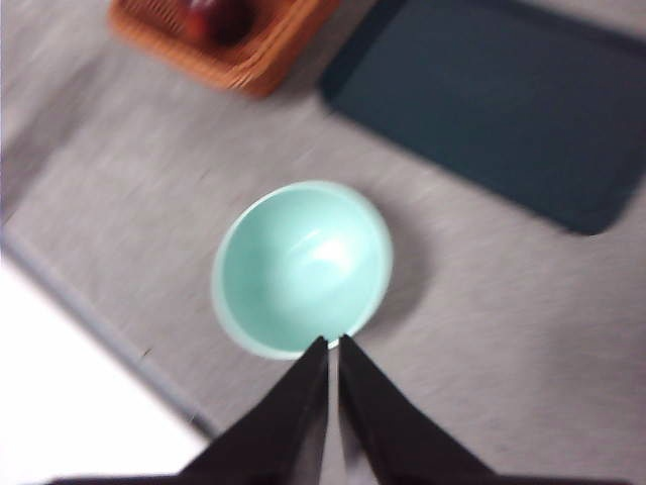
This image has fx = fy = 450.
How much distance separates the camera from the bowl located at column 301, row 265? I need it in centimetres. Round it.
Approx. 34 centimeters

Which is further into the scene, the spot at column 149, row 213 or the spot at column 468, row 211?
The spot at column 149, row 213

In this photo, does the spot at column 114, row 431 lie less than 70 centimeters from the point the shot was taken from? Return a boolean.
True

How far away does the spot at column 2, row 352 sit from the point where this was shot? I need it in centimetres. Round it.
Approx. 40 centimeters

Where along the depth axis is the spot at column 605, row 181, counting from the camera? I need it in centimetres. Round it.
Approx. 32 centimeters

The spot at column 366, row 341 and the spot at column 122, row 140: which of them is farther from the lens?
The spot at column 122, row 140

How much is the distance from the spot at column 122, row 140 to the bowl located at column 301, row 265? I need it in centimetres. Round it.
Approx. 24 centimeters

